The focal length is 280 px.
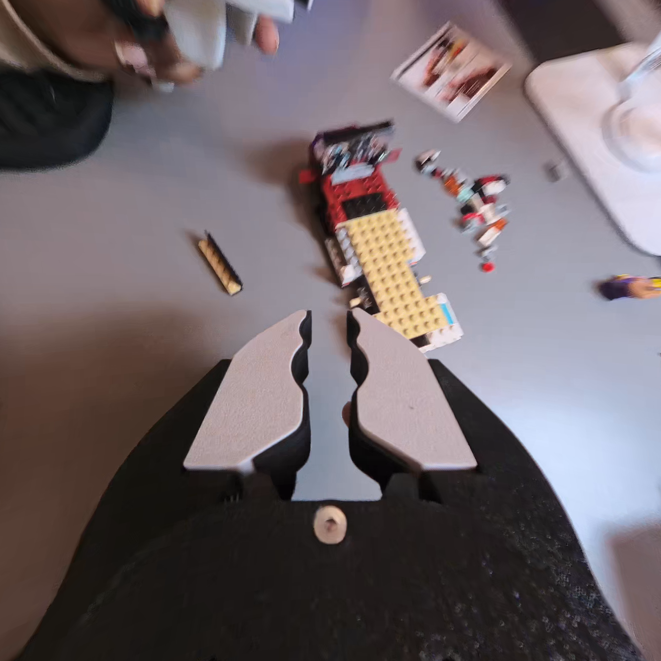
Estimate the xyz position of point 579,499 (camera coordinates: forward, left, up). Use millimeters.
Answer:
(188, -169, -114)

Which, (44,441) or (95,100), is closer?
(44,441)

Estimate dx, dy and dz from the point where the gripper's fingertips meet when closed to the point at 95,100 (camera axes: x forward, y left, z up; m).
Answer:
(0.083, 0.192, 0.181)

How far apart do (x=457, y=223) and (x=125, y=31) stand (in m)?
0.264

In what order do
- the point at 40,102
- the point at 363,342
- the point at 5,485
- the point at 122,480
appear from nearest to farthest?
the point at 122,480
the point at 363,342
the point at 5,485
the point at 40,102

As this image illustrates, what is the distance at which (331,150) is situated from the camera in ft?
0.643

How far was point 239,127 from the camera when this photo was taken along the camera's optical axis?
24.8cm

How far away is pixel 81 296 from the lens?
7.94 inches

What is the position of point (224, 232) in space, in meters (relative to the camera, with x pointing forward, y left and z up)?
(0.222, 0.085, 0.078)

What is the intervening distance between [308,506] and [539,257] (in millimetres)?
273

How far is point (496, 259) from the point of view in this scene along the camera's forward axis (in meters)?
0.231

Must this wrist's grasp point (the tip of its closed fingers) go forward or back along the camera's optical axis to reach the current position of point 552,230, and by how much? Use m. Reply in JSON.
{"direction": "forward", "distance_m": 0.098}

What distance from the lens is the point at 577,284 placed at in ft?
0.756

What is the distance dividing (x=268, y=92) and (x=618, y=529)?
440mm

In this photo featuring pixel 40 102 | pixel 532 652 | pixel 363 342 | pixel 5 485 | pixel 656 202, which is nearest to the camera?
pixel 532 652

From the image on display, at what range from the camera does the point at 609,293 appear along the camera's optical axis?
0.227 meters

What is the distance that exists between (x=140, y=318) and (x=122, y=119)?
18.6cm

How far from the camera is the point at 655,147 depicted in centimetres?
25.8

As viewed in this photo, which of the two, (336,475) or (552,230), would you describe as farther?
(552,230)

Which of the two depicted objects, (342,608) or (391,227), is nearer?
(342,608)

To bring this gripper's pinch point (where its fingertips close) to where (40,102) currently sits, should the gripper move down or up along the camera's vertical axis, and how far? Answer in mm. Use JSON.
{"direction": "up", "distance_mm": 171}

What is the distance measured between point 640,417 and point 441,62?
0.366 meters

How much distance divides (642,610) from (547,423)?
117 mm

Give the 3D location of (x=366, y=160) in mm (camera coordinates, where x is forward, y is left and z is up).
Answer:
(208, -27, 127)

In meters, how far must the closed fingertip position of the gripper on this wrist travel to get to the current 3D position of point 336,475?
0.110

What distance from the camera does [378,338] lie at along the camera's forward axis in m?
0.105

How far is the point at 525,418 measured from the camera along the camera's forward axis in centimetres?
20.0
